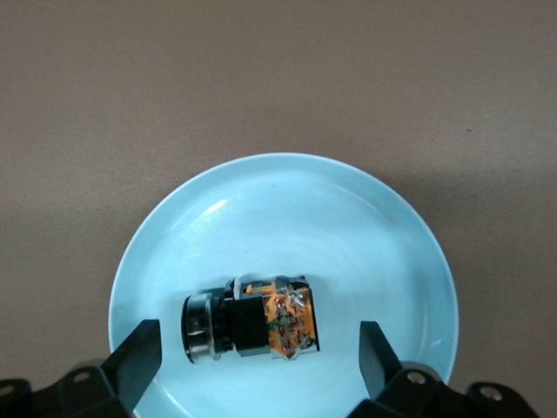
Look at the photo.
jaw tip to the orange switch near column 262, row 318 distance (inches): 0.4
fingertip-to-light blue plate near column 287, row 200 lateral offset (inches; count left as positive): -0.5
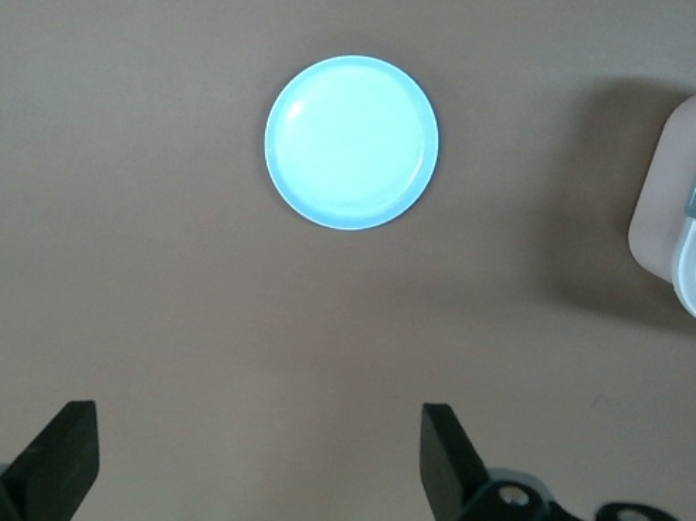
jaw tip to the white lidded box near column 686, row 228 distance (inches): 17.7
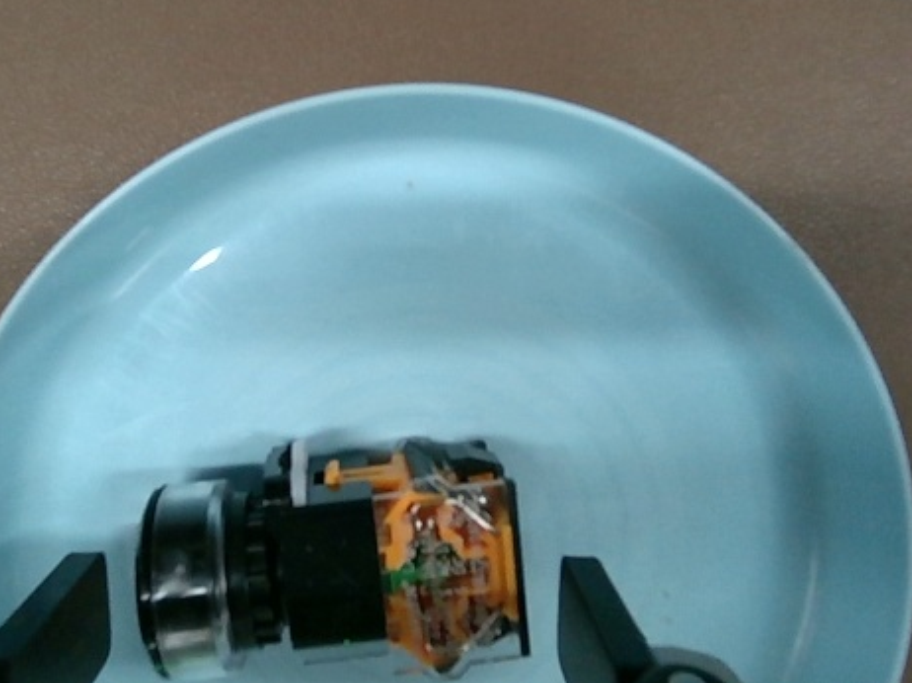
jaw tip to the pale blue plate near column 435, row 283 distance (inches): 2.8
